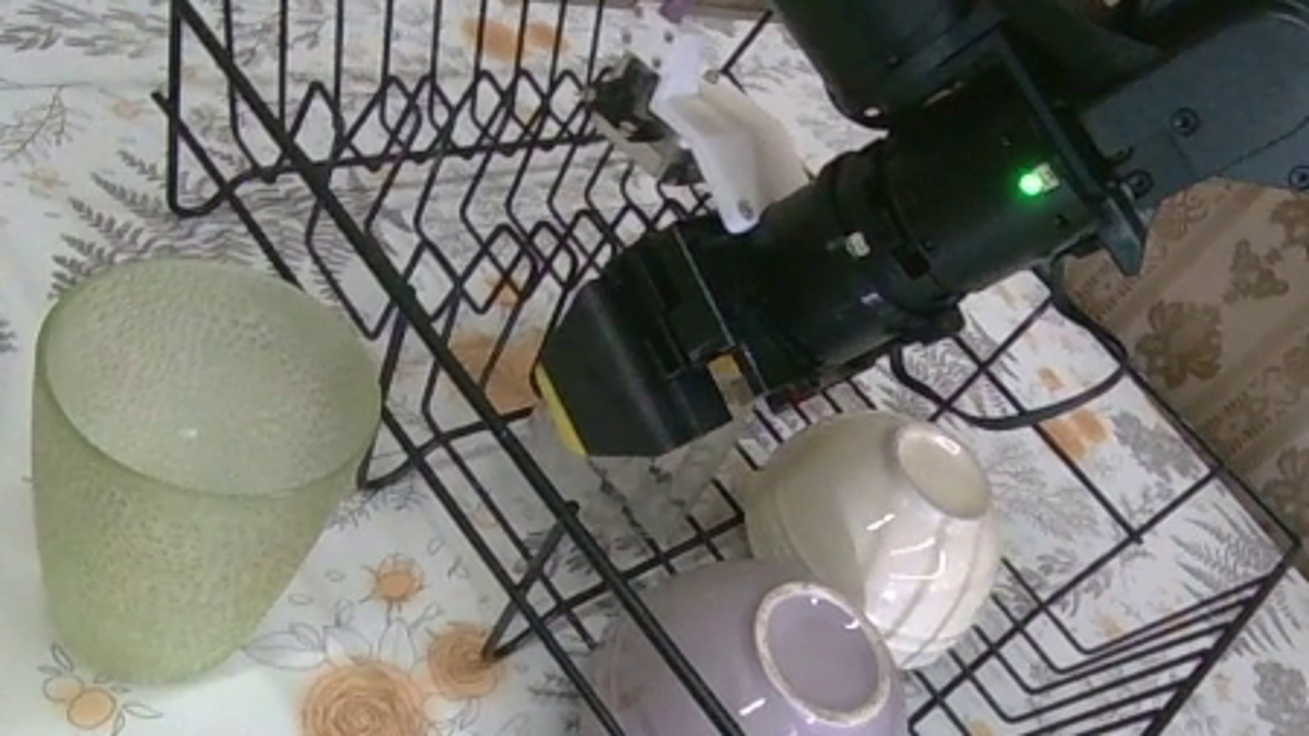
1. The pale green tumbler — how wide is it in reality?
Looks like 7.3 centimetres.
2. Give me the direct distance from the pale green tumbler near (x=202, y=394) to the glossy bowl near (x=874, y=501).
Estimated: 24.2 centimetres.
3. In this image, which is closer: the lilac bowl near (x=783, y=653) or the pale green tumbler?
The pale green tumbler is nearer.
